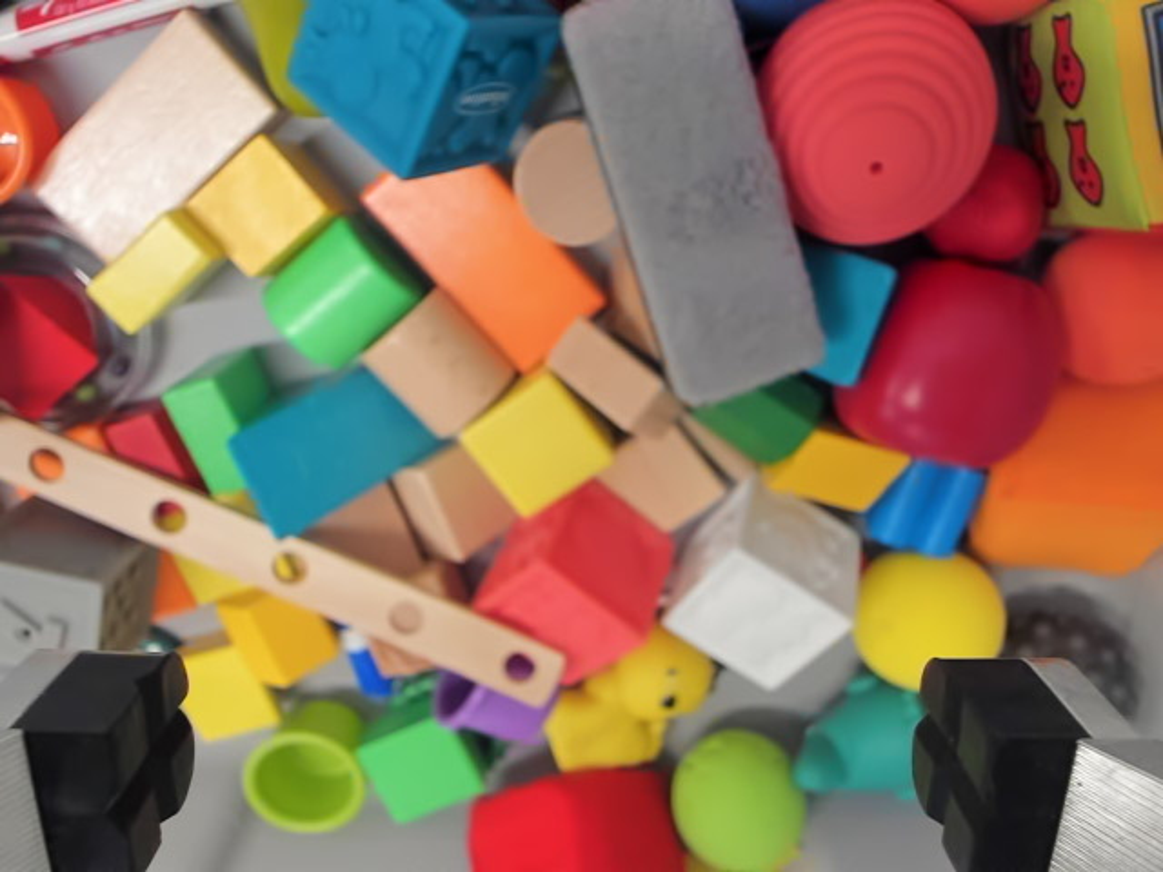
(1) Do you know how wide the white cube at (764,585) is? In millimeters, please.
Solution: 77mm.
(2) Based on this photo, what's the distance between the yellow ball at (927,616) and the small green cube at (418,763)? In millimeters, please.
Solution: 231mm.
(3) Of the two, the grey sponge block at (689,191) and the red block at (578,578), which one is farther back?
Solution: The red block.
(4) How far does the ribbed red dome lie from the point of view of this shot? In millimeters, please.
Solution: 283mm.
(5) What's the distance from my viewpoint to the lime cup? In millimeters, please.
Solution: 447mm.
